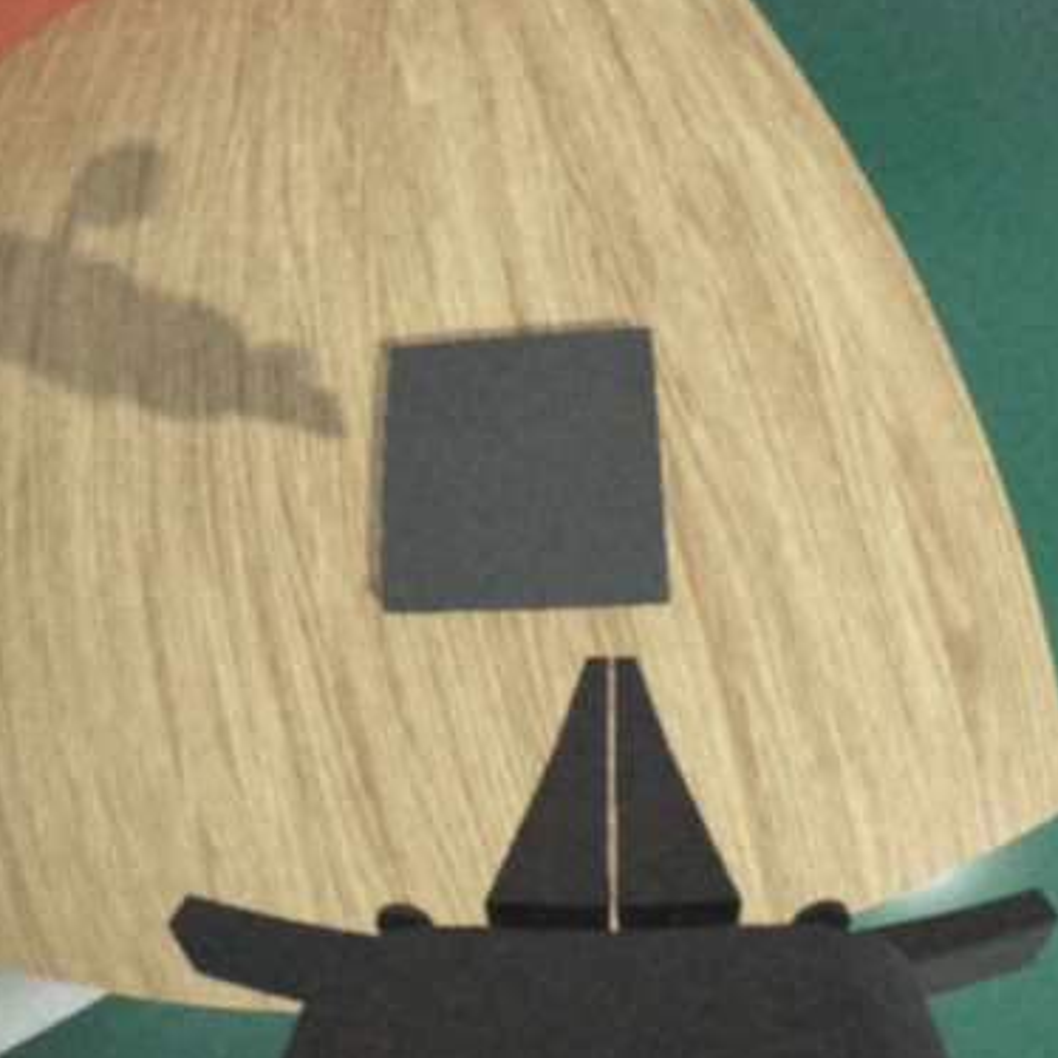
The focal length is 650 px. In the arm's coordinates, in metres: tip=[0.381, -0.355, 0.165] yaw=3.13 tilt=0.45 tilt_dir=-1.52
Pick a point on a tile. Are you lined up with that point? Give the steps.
Tile: pixel (524, 473)
Where the gripper would land: (619, 658)
Gap right in the image ≈ -0.030 m
Gap up in the image ≈ 0.057 m
Image right, in the arm's axes = (cos(yaw), sin(yaw)) = (cos(3.13), sin(3.13)) = (-1.000, 0.012)
Image up, in the arm's axes = (-sin(yaw), cos(yaw)) = (-0.012, -1.000)
Move = gap right × image right + gap up × image up = -0.030 × (-1.000, 0.012) + 0.057 × (-0.012, -1.000) = (0.029, -0.057) m
New position = tip + move = (0.381, -0.355) + (0.029, -0.057) = (0.410, -0.412) m
Distance to move = √(0.029² + (-0.057)²) = 0.064 m
Lined up (within 0.02 m)? 0.064 ≥ 0.02, so no
